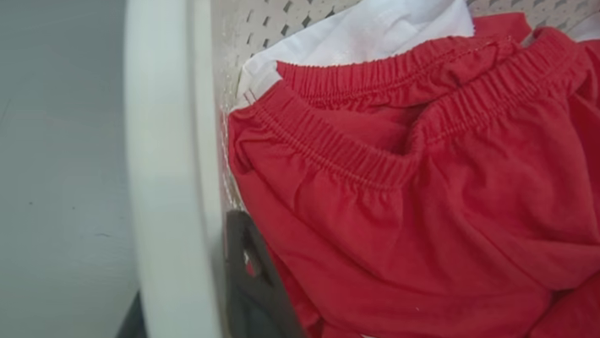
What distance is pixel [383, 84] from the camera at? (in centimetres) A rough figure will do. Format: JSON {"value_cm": 22}
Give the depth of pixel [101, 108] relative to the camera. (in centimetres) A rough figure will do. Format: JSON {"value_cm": 26}
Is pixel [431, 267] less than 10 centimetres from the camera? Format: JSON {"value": false}
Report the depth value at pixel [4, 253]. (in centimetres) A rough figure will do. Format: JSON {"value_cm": 24}
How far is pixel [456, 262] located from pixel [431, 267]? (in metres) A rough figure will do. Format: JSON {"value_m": 0.01}
